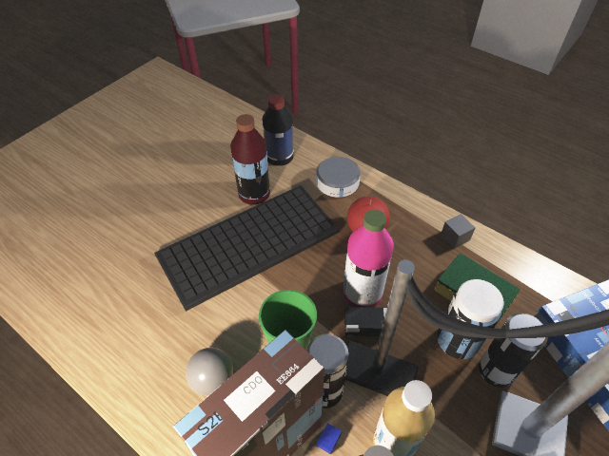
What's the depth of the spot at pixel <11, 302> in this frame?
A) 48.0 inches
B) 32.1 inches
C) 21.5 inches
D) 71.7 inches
B
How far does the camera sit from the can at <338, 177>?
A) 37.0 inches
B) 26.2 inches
A
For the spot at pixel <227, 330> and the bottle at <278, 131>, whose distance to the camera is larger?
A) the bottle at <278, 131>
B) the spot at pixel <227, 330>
A
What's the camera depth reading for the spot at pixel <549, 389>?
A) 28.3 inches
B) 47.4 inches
A
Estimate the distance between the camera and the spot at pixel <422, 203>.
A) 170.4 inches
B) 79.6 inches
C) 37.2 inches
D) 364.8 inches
C
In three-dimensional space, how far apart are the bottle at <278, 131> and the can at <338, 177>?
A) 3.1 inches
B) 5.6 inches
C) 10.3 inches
B
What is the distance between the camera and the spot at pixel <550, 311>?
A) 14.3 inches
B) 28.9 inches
B
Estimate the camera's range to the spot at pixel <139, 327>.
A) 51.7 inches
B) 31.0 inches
B
